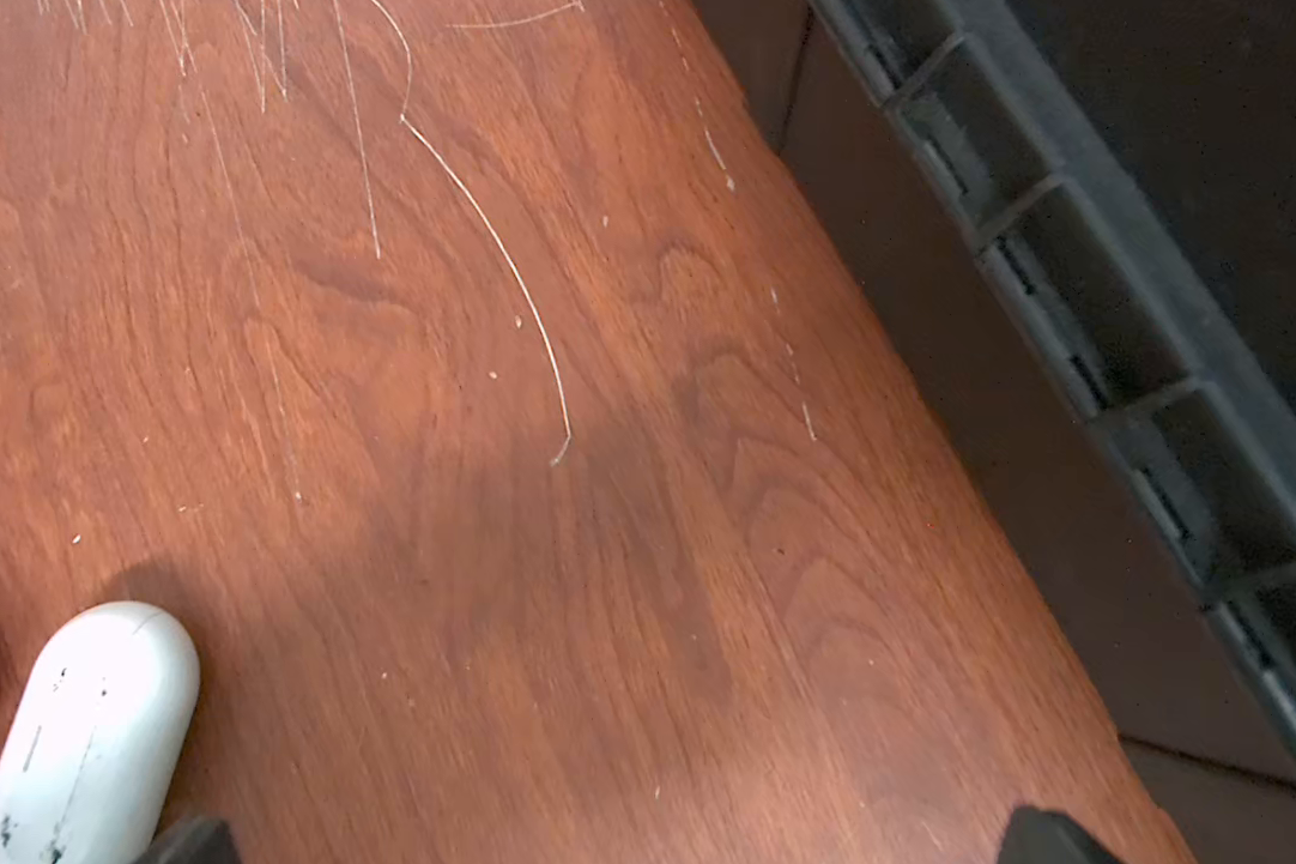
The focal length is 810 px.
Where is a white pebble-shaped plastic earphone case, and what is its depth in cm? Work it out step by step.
Position in the image: (77, 792)
Opposite edges: (11, 728), (167, 785)
Size in pixels = √((167 - 11)² + (785 - 728)²) = 166 px
True size ≈ 3.9 cm
Distance = focal length · true size / size in pixels = 810 · 3.9 / 166 = 19.0 cm
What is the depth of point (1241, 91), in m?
0.093
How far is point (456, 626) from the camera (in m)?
0.218
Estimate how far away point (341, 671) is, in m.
0.217
